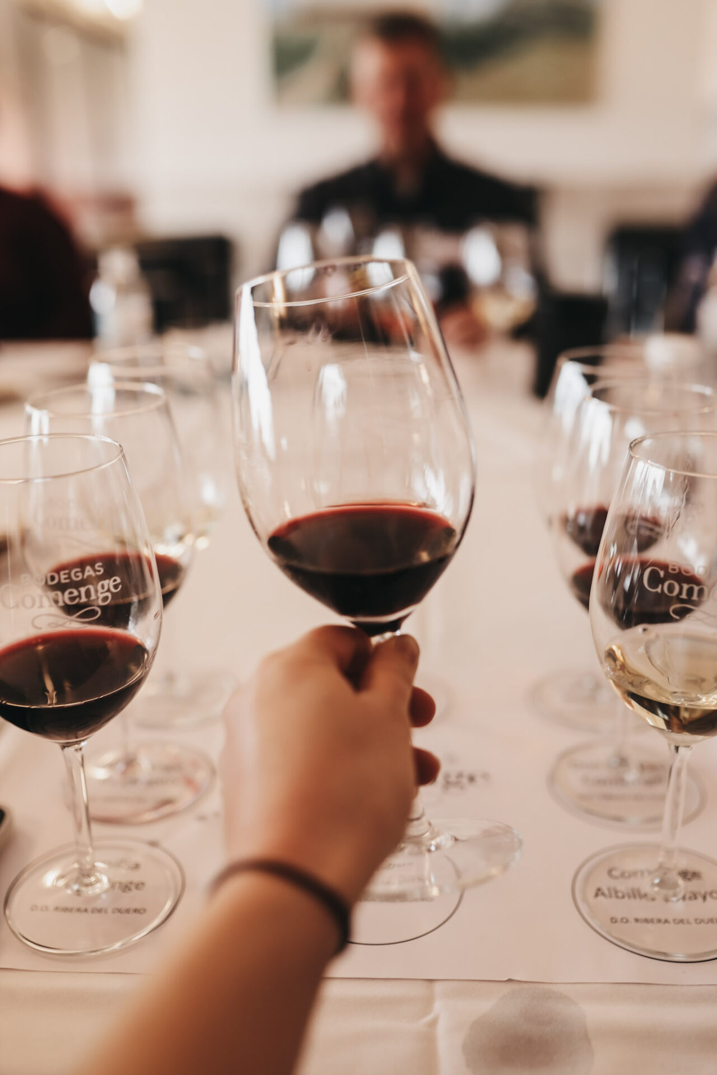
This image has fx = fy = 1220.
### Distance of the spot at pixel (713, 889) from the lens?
72.0 cm.

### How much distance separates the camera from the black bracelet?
54.1 cm.

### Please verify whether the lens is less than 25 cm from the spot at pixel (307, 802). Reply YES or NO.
NO.

